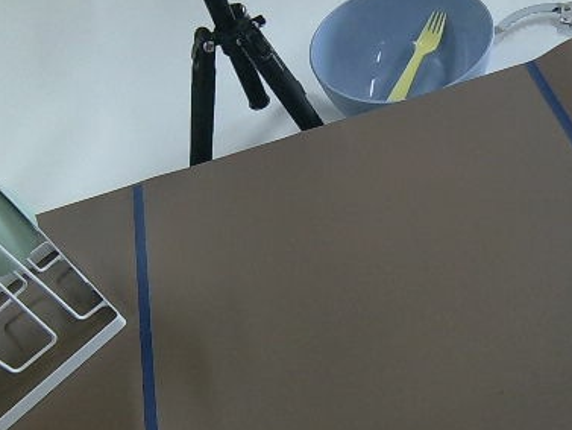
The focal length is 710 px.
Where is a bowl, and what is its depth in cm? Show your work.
Location: (363, 46)
Endpoints: (313, 67), (488, 12)
Apparent size = sqrt((488 - 313)**2 + (67 - 12)**2) = 183 px
Actual size ~ 19.4 cm
Distance from the camera = focal length * actual size / apparent size = 710 * 19.4 / 183 = 75.3 cm
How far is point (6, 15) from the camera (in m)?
1.102
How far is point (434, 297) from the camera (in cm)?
55.4
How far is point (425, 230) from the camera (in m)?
0.592
